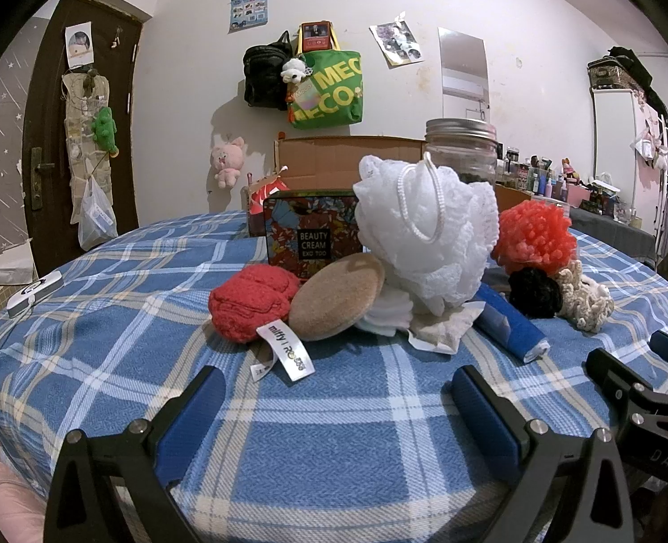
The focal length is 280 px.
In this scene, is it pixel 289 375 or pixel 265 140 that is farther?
pixel 265 140

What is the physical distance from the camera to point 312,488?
6.3 cm

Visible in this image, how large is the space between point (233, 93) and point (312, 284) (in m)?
1.445

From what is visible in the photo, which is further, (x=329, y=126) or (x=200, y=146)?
(x=200, y=146)

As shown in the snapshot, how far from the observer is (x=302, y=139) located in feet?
1.577

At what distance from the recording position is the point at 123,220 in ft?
3.908

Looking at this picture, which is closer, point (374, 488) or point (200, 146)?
point (374, 488)

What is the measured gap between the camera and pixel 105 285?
20.4cm

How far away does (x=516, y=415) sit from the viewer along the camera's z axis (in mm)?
62

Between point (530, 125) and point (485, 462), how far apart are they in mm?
1844

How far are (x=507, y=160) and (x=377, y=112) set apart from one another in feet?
2.248

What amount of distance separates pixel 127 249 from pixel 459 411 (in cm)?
39.6

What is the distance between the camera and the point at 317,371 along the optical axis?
0.375ft

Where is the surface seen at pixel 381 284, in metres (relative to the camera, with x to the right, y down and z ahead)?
(0.021, 0.006, 0.121)

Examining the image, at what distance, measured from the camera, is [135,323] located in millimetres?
136

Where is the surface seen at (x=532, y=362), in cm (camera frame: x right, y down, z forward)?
(10.5, 4.6, 11.0)

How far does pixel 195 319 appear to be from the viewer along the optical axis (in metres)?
0.152

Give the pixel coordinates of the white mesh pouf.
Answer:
(427, 231)
